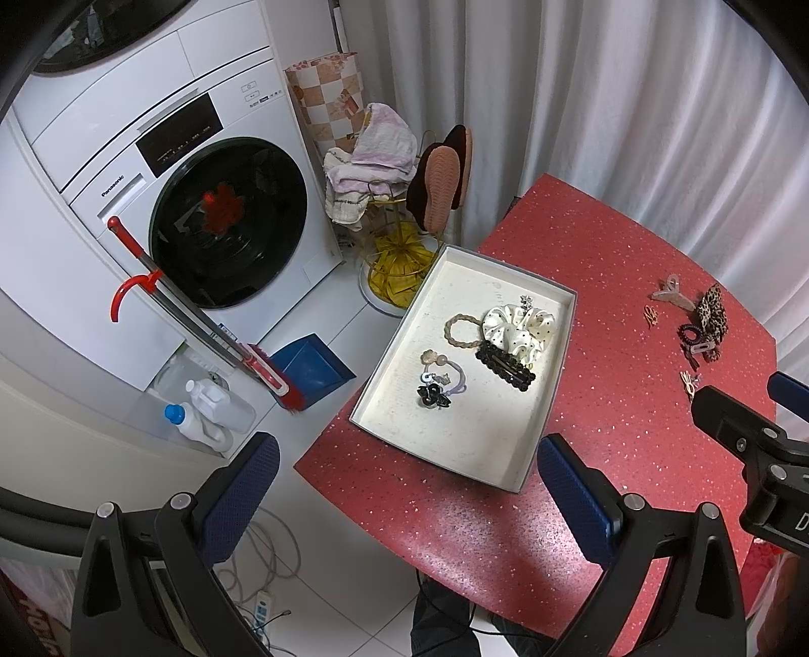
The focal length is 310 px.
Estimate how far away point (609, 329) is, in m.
0.411
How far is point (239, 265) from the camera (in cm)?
79.7
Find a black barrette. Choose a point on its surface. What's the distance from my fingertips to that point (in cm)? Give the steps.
Where the fingertips would meet: at (407, 427), depth: about 13.1 cm
Black barrette: at (493, 357), depth: about 38.7 cm
Forward = object depth - fingertip depth = 38.7 - 13.1 = 25.6 cm
Right of the fingertips: about 10.8 cm
Down from the fingertips: about -2.1 cm
Straight-line distance = sqrt(forward^2 + right^2 + down^2) = sqrt(25.6^2 + 10.8^2 + (-2.1)^2) = 27.9 cm
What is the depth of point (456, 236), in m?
1.074
